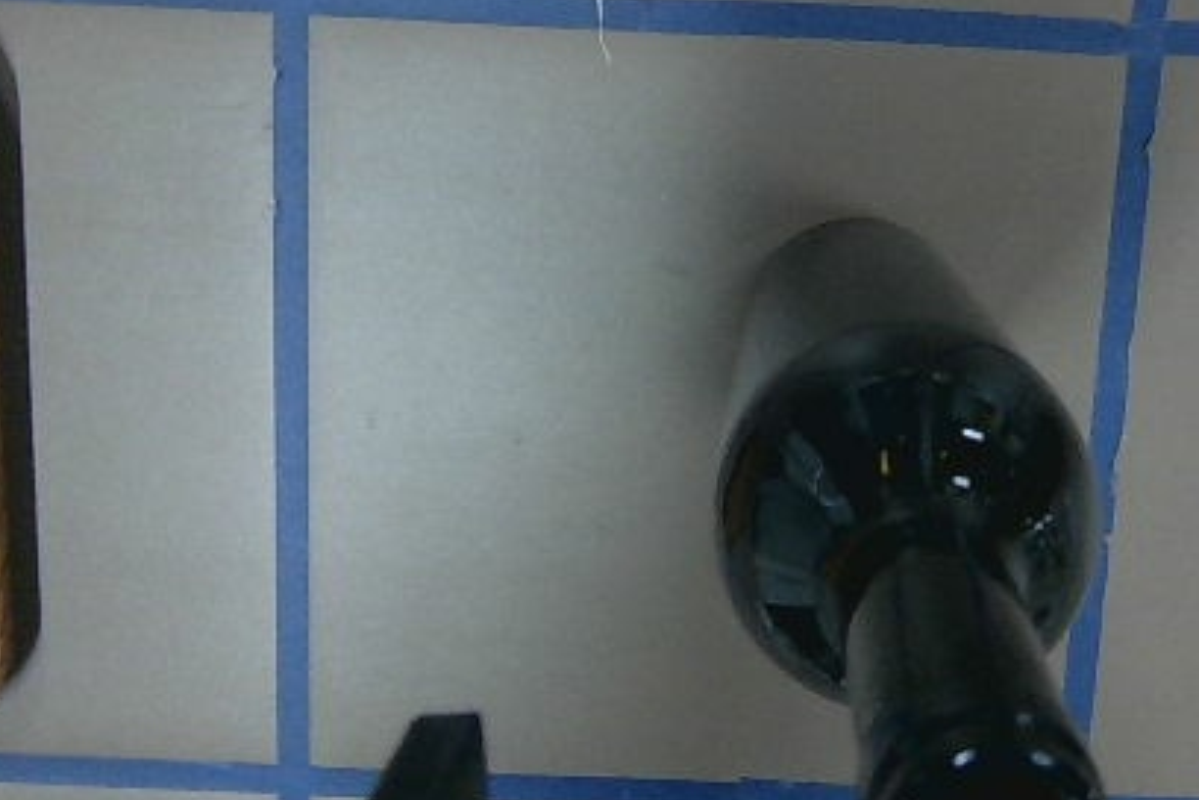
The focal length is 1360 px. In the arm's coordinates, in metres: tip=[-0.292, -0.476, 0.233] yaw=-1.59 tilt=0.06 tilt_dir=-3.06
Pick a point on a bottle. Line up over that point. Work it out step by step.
Bottle: pixel (906, 475)
Where the gripper would land: (886, 707)
Error right in the picture ≈ 0.009 m
Error up in the picture ≈ 0.008 m
Picture right, in the arm's axes = (cos(yaw), sin(yaw)) = (cos(-1.59), sin(-1.59)) = (-0.019, -1.000)
Picture up, in the arm's axes = (-sin(yaw), cos(yaw)) = (1.000, -0.019)
Move = error right × picture right + error up × picture up = 0.009 × (-0.019, -1.000) + 0.008 × (1.000, -0.019) = (0.008, -0.009) m
Target = tip + move = (-0.292, -0.476) + (0.008, -0.009) = (-0.284, -0.485) m
Distance to move = √(0.008² + (-0.009)²) = 0.012 m
Lined up before the move (within 0.02 m)? 0.012 < 0.02, so yes
